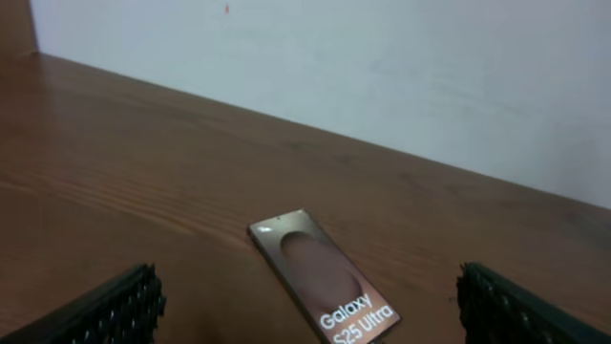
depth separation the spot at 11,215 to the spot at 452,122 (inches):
12.5
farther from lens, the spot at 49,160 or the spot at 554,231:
spot at 554,231
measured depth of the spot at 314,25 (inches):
20.8
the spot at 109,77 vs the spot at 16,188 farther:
spot at 109,77
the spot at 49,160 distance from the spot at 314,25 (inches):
16.8
